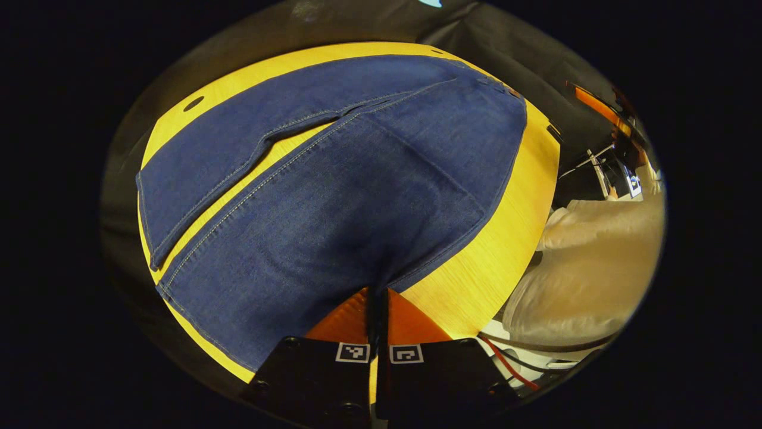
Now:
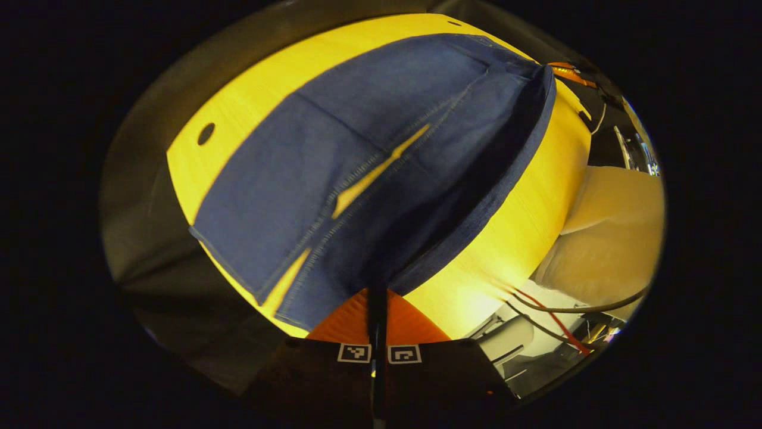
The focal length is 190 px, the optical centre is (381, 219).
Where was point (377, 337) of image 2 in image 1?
on the gripper
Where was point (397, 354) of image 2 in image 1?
on the gripper
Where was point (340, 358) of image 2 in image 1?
on the gripper
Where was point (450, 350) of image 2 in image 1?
on the gripper
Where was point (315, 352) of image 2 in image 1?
on the gripper
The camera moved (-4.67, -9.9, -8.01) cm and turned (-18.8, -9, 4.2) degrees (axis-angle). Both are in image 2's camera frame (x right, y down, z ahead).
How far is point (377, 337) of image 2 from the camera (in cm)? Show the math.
Match in image 1: it moves with the camera, so can't triangulate
Depth by eye ≈ 8.3 cm
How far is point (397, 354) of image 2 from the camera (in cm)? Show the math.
Match in image 1: it moves with the camera, so can't triangulate
Depth by eye ≈ 6.1 cm
